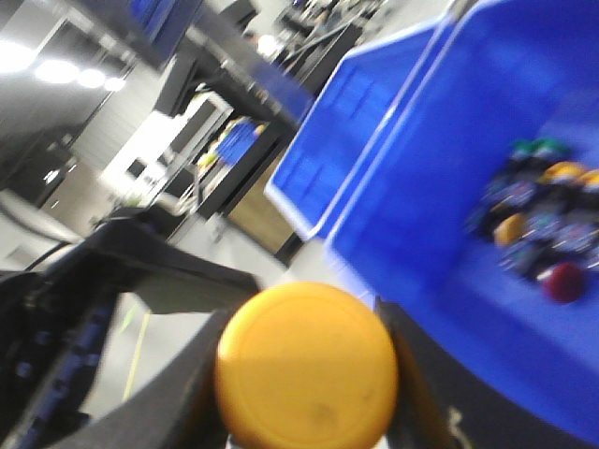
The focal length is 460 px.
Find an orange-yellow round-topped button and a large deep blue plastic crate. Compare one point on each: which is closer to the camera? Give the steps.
Orange-yellow round-topped button: pixel (306, 373), depth ≈ 9.1 cm
Large deep blue plastic crate: pixel (328, 153), depth ≈ 97.3 cm
Compare the depths: 9.1 < 97.3
Closer to the camera: orange-yellow round-topped button
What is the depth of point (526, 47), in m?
0.510
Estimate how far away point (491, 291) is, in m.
0.500
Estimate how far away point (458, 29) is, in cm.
51.5
